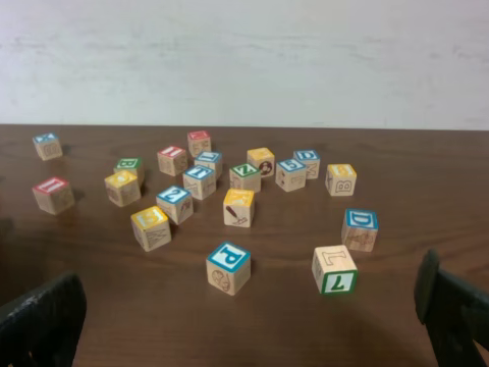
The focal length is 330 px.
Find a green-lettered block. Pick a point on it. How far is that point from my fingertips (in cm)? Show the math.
Where the fingertips would meet: pixel (246, 303), depth ~ 9.5 cm
Green-lettered block: pixel (334, 270), depth ~ 28.3 cm
Forward = object depth - fingertip depth = 28.3 - 9.5 = 18.8 cm
Right of the fingertips ~ 7.5 cm
Down from the fingertips ~ 4.2 cm
Distance = sqrt(forward**2 + right**2 + down**2) = sqrt(18.8**2 + 7.5**2 + 4.2**2) = 20.7 cm
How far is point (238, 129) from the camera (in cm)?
61.4
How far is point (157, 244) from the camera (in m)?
0.347
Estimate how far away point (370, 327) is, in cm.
27.1
